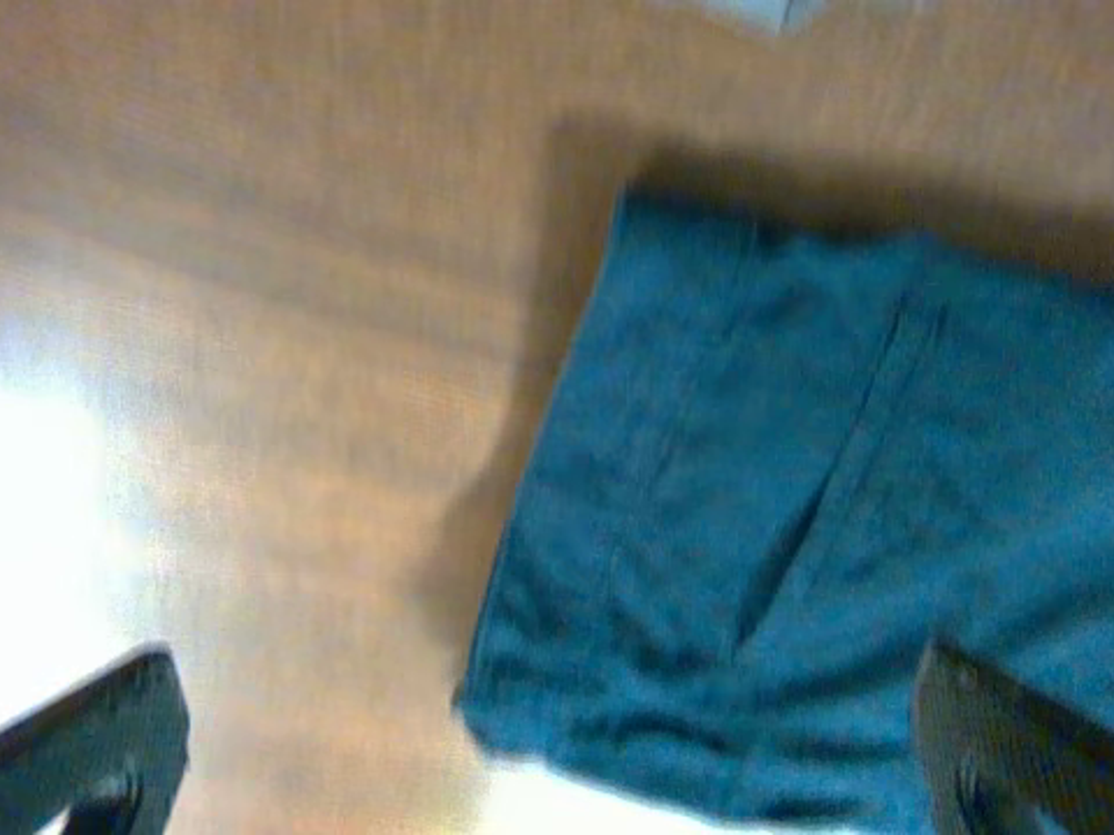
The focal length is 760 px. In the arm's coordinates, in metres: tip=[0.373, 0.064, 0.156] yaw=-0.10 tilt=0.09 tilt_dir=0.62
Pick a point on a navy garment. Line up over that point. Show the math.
Navy garment: pixel (894, 444)
Going straight down, the gripper lands at: (518, 326)
Error right in the picture ≈ 0.120 m
Error up in the picture ≈ -0.031 m
Picture right, in the arm's axes = (cos(yaw), sin(yaw)) = (cos(-0.10), sin(-0.10)) = (0.995, -0.100)
Picture up, in the arm's axes = (-sin(yaw), cos(yaw)) = (0.100, 0.995)
Move = error right × picture right + error up × picture up = 0.120 × (0.995, -0.100) + (-0.031) × (0.100, 0.995) = (0.116, -0.043) m
Goal = tip + move = (0.373, 0.064) + (0.116, -0.043) = (0.489, 0.021) m
Length of the move = √(0.116² + (-0.043)²) = 0.124 m
Lined up before the move (within 0.02 m)? 0.124 ≥ 0.02, so no
